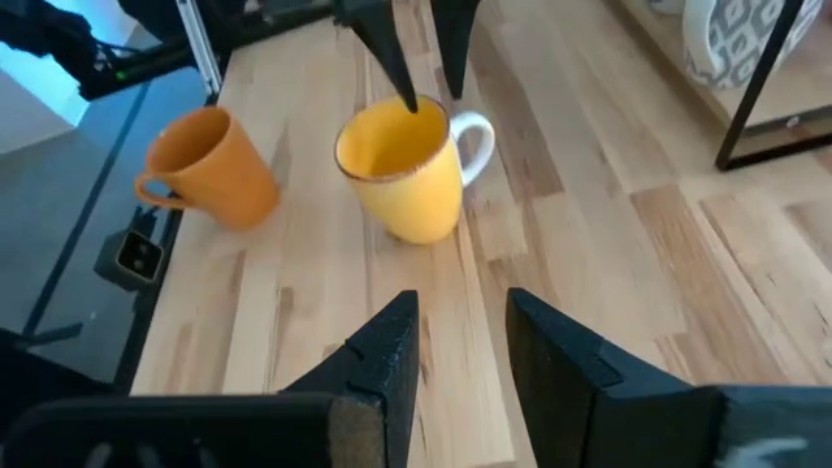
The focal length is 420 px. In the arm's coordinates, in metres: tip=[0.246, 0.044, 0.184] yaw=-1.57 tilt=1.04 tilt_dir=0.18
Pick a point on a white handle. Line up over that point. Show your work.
White handle: at (466, 121)
Spot straight below the gripper: (530, 449)
Offset right in the image: about -0.010 m
Offset up in the image: about 0.208 m
Image right, in the arm's axes = (cos(yaw), sin(yaw)) = (cos(-1.57), sin(-1.57)) = (0.001, -1.000)
Image up, in the arm's axes = (-sin(yaw), cos(yaw)) = (1.000, 0.001)
Move = offset right * image right + offset up * image up = -0.010 * (0.001, -1.000) + 0.208 * (1.000, 0.001) = (0.208, 0.010) m
Goal = tip + move = (0.246, 0.044) + (0.208, 0.010) = (0.454, 0.054) m
Distance to move = sqrt(0.208^2 + 0.010^2) = 0.208 m
Lined up to begin with (within 0.02 m)? 0.208 >= 0.02, so no
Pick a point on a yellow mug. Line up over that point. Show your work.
Yellow mug: at (397, 148)
Spot straight below the gripper: (530, 449)
Offset right in the image: about -0.071 m
Offset up in the image: about 0.215 m
Image right, in the arm's axes = (cos(yaw), sin(yaw)) = (cos(-1.57), sin(-1.57)) = (0.001, -1.000)
Image up, in the arm's axes = (-sin(yaw), cos(yaw)) = (1.000, 0.001)
Move = offset right * image right + offset up * image up = -0.071 * (0.001, -1.000) + 0.215 * (1.000, 0.001) = (0.215, 0.071) m
Goal = tip + move = (0.246, 0.044) + (0.215, 0.071) = (0.461, 0.115) m
Distance to move = sqrt(0.215^2 + 0.071^2) = 0.226 m
Lined up to begin with (within 0.02 m)? 0.226 >= 0.02, so no
